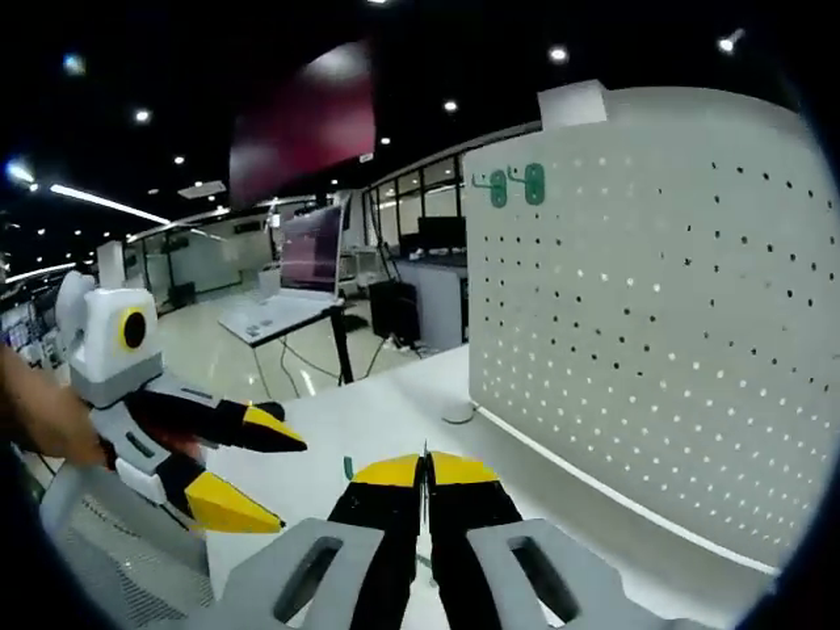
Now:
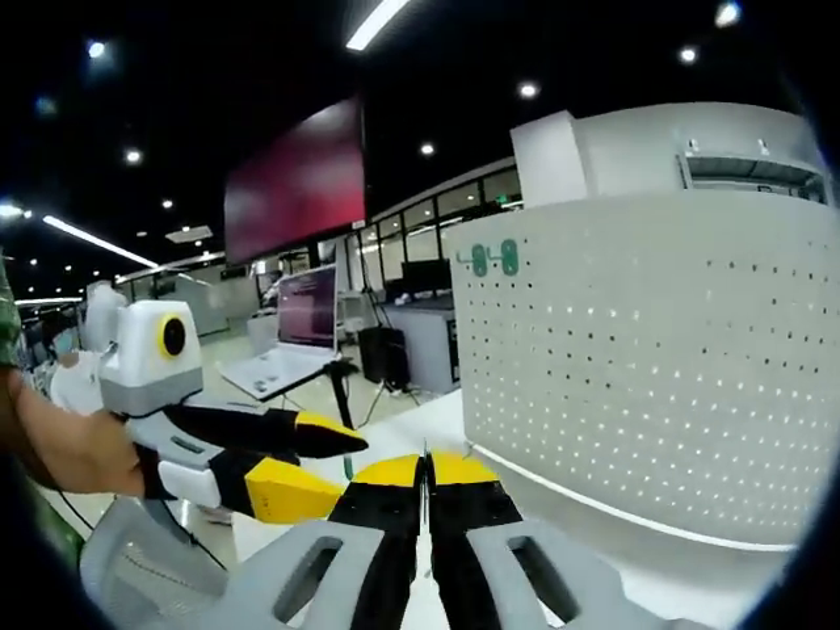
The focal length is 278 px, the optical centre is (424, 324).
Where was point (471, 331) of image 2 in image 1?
[485, 272]
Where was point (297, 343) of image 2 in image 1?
[298, 287]
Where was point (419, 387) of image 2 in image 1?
[427, 345]
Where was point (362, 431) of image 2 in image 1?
[361, 386]
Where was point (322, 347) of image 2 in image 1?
[323, 291]
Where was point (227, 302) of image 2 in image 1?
[241, 255]
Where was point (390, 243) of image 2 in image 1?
[408, 200]
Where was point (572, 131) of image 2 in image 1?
[603, 101]
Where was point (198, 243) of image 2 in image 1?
[212, 198]
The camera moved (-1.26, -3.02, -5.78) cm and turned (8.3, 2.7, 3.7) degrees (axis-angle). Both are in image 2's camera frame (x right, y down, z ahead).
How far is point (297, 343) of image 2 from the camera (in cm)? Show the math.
Same point in image 1: (298, 287)
Lens distortion: too large to triangulate
Depth ≈ 79.5 cm
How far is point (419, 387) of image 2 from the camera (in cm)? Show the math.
Same point in image 1: (427, 345)
Lens distortion: small
Without the rotation = (427, 345) rotated by (-8.3, -2.7, -3.7) degrees = (417, 386)
Disparity in x = 417 − 419 = -2 px, too small to triangulate
Depth ≈ 259.8 cm
